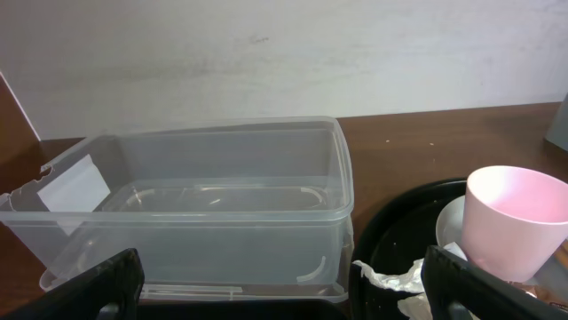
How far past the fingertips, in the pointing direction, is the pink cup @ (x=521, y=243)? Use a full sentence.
The forward distance from the fingertips along the approach axis to the pink cup @ (x=521, y=243) is 10.1 cm.
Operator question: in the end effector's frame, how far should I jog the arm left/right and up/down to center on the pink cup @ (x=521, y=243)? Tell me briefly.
It's 18.5 cm to the right and 8.3 cm down.
